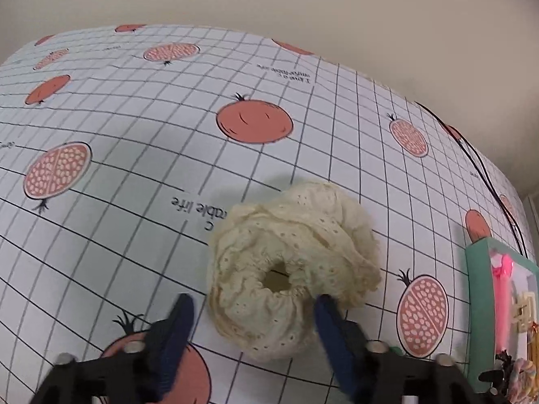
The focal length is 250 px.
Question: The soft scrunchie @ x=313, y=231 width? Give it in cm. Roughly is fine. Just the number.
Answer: 7

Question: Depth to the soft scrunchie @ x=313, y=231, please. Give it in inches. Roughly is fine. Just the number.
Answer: 4

